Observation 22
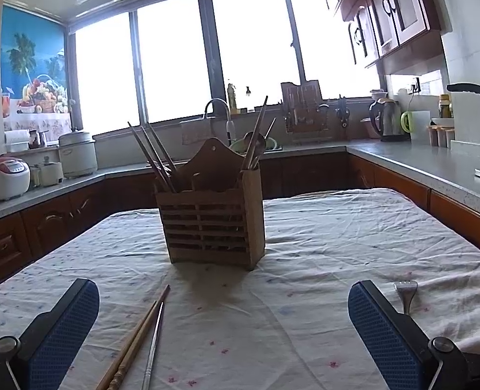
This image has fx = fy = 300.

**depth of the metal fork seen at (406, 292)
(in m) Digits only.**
0.27

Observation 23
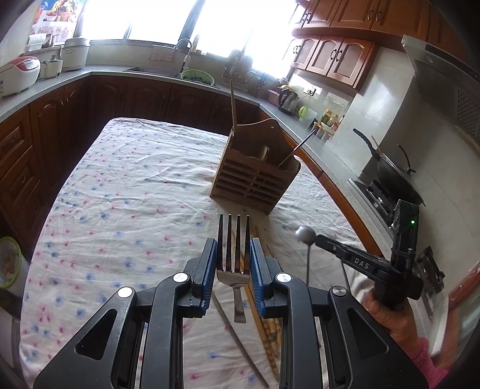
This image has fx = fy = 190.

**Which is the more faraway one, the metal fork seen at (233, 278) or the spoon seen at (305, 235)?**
spoon

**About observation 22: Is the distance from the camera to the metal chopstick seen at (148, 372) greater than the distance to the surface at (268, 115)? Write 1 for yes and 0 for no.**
0

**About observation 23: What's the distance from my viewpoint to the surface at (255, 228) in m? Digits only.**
0.37

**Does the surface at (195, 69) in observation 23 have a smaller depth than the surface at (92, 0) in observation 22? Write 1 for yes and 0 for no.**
1

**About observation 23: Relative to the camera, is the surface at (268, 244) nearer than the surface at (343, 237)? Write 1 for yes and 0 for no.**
1

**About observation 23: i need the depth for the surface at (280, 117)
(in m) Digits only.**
1.19

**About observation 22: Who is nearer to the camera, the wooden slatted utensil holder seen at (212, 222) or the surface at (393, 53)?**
wooden slatted utensil holder seen at (212, 222)

